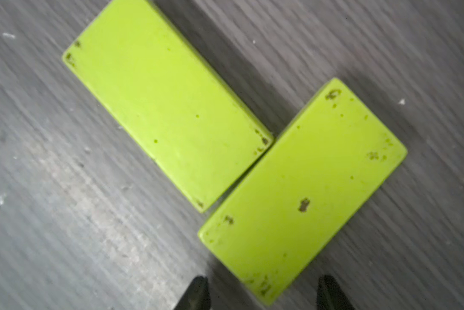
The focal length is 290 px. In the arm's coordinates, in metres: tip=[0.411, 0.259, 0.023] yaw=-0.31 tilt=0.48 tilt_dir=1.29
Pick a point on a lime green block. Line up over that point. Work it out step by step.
Lime green block: at (134, 60)
Spot straight below the gripper: (271, 289)
Gap right in the picture ≈ -0.040 m
Gap up in the picture ≈ 0.068 m
Picture right, in the arm's axes = (cos(yaw), sin(yaw)) = (cos(-0.31), sin(-0.31)) = (0.952, -0.305)
Picture up, in the arm's axes = (-sin(yaw), cos(yaw)) = (0.305, 0.952)
Move = gap right * picture right + gap up * picture up = -0.040 * (0.952, -0.305) + 0.068 * (0.305, 0.952) = (-0.017, 0.077) m
Goal = tip + move = (0.411, 0.259) + (-0.017, 0.077) = (0.394, 0.336) m
Distance to move = sqrt((-0.017)^2 + 0.077^2) = 0.079 m
Lined up already (within 0.02 m)? 0.079 >= 0.02, so no
